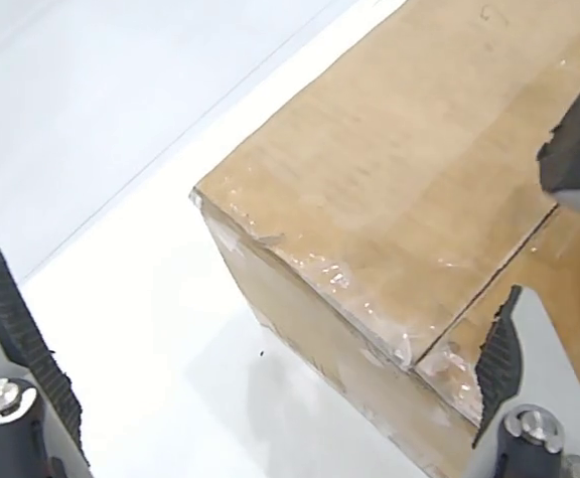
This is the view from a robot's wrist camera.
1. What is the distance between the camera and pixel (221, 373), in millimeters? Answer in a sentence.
Pixel (221, 373) has a depth from the camera of 333 mm.
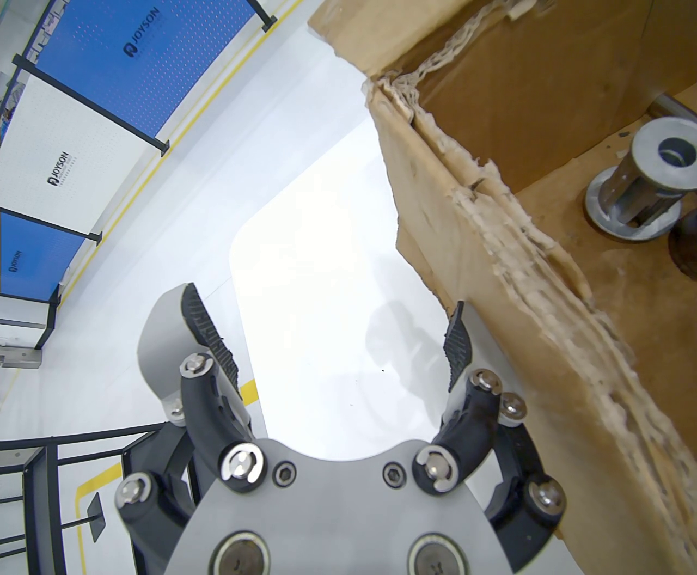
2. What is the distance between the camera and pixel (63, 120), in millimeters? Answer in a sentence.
Pixel (63, 120) has a depth from the camera of 1867 mm.
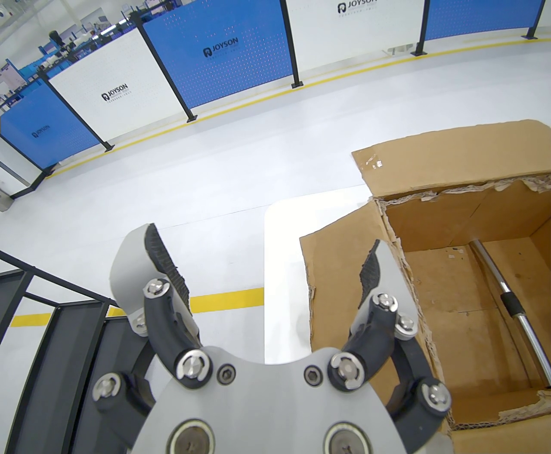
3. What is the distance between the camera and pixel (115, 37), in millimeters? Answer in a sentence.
Pixel (115, 37) has a depth from the camera of 1964 mm.
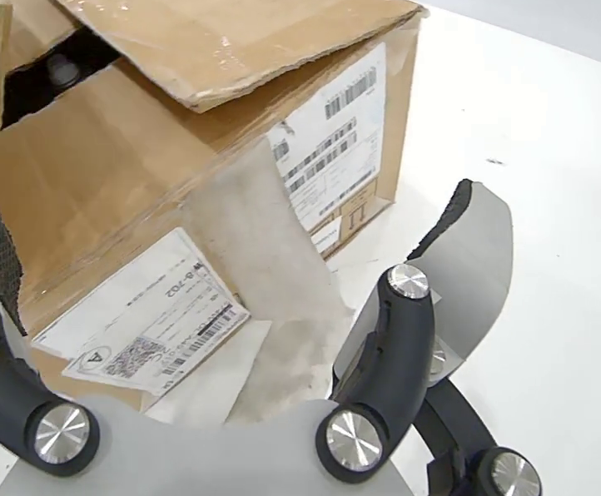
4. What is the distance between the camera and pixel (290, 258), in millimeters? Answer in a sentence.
Pixel (290, 258) has a depth from the camera of 205 mm.
